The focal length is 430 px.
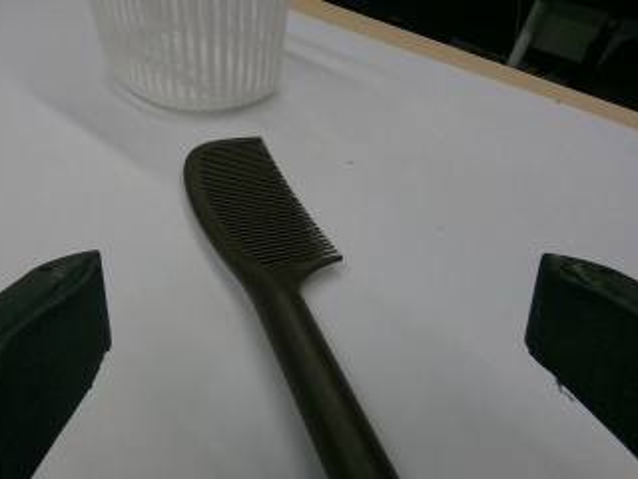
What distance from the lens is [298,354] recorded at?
0.478ft

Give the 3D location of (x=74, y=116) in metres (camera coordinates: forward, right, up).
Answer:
(0.248, -0.147, 0.074)

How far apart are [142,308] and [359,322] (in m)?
0.087

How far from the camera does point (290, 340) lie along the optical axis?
149 mm

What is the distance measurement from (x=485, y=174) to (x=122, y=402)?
0.220 metres

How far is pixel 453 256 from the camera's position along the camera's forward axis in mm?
210

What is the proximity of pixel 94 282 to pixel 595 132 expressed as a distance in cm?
33.3

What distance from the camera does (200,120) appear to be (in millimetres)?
261

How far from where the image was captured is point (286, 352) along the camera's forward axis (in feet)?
0.486

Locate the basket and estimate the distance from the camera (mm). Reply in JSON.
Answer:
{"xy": [192, 48], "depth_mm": 233}

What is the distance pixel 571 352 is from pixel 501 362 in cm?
9.7

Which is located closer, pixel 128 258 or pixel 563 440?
pixel 563 440

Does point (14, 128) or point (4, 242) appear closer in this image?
point (4, 242)

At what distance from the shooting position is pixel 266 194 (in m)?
0.213

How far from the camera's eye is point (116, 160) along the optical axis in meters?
0.225

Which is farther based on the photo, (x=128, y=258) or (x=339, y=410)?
(x=128, y=258)

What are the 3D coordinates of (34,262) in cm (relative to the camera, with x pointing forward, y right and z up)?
(17.3, -12.1, -1.0)

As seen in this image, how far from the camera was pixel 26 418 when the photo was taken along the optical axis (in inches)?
2.27

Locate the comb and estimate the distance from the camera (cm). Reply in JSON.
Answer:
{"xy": [276, 268], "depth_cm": 17.5}
